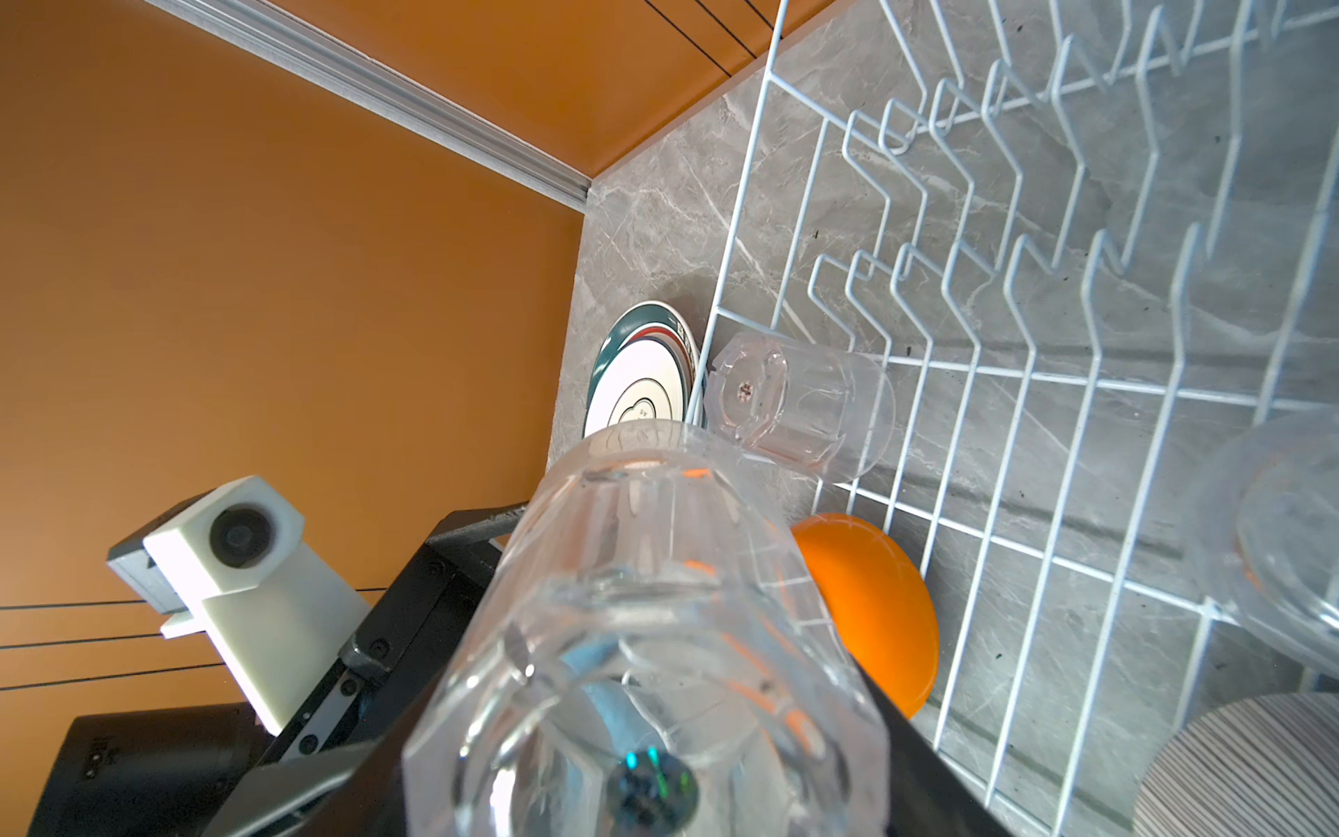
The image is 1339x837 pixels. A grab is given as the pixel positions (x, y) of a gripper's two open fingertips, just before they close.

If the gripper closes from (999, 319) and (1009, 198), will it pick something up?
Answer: Yes

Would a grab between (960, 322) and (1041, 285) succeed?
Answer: No

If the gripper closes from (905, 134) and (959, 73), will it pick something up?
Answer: Yes

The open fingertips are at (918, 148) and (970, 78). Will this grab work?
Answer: Yes

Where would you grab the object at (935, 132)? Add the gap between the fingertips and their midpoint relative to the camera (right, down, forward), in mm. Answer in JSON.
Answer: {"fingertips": [[916, 154], [981, 75]], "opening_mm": 51, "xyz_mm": [198, -183, 316]}

